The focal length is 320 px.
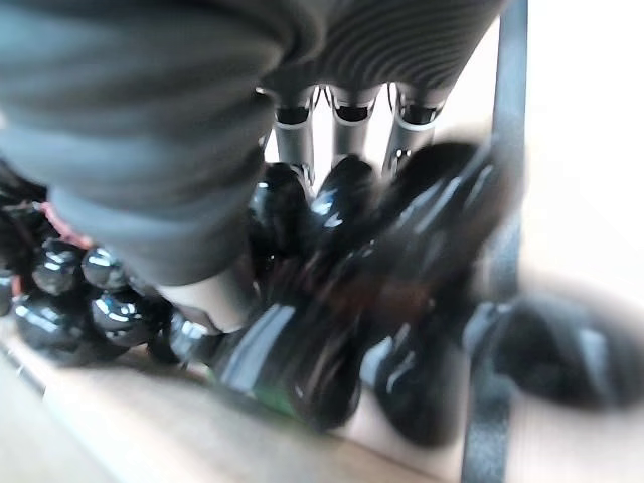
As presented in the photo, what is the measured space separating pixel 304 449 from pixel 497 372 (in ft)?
0.247

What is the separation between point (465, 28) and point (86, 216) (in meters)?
0.077

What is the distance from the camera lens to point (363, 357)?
104 millimetres

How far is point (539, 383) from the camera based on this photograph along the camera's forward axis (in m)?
0.115

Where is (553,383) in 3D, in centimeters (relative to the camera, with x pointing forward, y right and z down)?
(11.4, 8.8, 4.5)

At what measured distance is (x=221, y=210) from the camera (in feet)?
0.199

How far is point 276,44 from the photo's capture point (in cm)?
4.7

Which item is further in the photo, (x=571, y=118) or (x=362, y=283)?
(x=571, y=118)

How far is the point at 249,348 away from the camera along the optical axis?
4.13 inches

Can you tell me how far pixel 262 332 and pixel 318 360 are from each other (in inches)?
0.81

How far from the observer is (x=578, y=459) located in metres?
0.105

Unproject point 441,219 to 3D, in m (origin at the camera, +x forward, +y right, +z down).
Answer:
(0.111, 0.047, -0.013)

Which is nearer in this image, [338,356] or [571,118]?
[338,356]

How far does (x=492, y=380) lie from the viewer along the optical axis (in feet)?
0.385

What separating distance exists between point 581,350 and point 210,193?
0.138 meters

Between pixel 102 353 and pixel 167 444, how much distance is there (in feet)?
0.173

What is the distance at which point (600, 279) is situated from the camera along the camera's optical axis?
0.120m

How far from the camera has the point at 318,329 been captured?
0.101 m

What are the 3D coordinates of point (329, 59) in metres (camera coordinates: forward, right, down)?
(0.065, 0.005, -0.040)

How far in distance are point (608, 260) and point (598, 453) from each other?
0.225 feet
